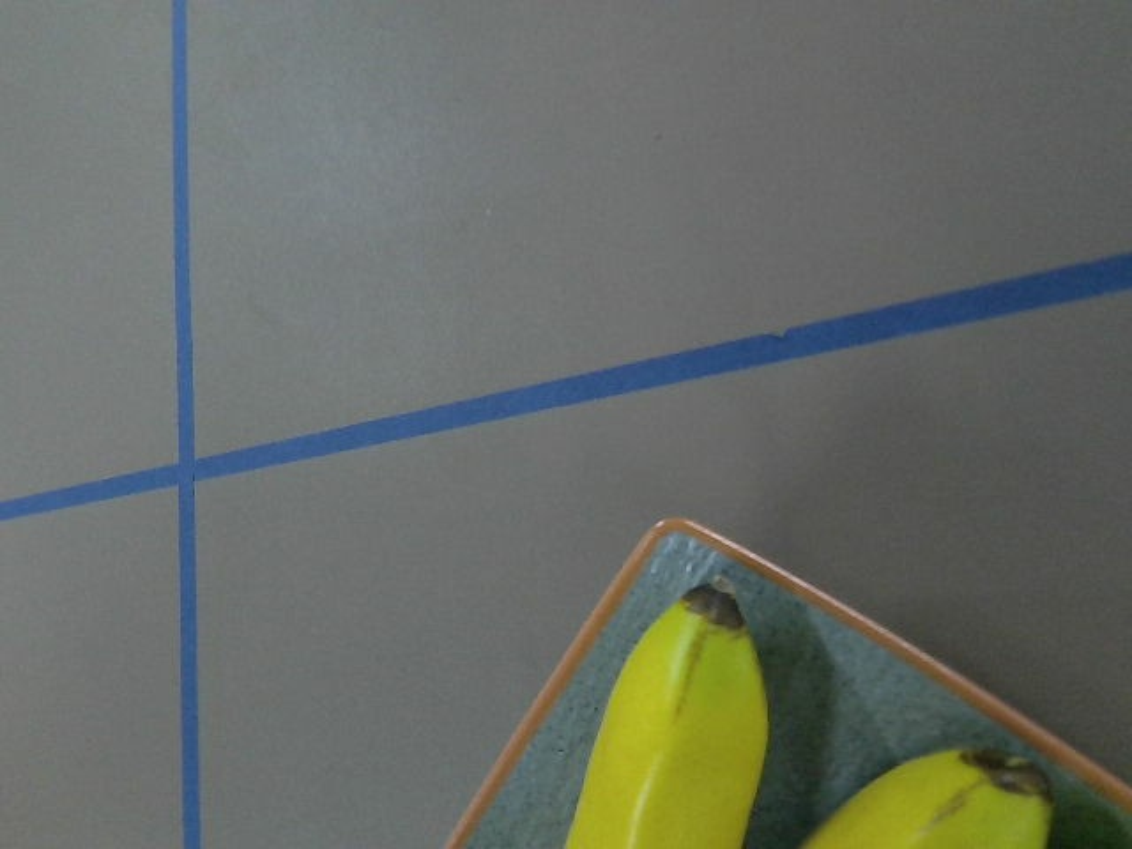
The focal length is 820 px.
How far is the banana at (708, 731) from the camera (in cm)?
18.9
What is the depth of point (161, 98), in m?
0.417
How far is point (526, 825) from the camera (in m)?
0.226
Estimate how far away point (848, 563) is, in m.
0.251
